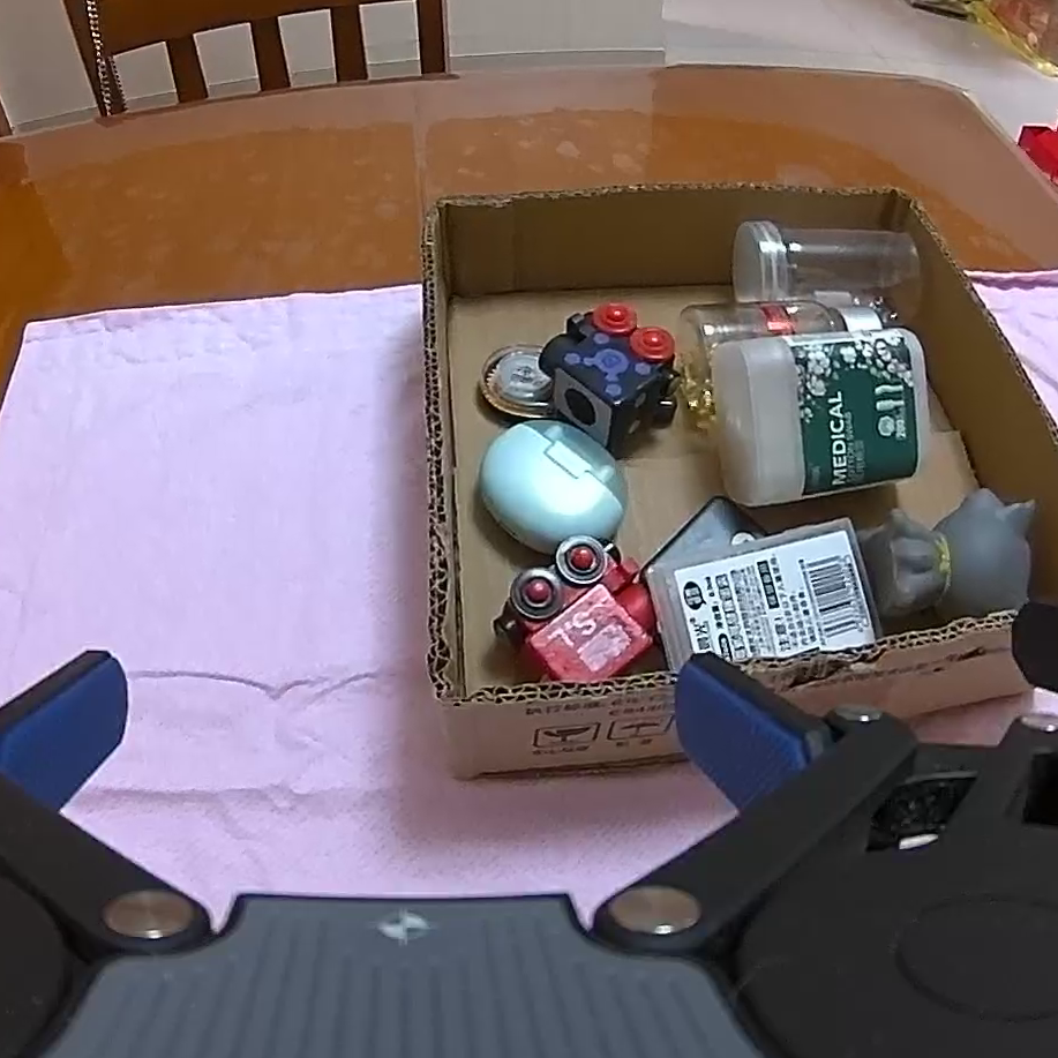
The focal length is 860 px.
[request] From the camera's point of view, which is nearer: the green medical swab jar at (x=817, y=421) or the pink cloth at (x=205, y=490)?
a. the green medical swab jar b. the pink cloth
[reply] a
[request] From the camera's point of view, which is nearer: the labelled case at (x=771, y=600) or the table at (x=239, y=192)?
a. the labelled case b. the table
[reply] a
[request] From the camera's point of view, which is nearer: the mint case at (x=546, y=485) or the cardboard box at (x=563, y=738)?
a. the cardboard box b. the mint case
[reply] a
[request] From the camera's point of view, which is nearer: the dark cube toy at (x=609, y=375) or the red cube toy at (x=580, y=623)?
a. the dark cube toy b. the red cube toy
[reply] b
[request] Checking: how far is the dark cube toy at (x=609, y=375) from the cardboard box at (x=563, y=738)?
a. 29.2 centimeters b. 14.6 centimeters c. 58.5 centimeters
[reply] b
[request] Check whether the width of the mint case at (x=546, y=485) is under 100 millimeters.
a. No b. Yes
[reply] b
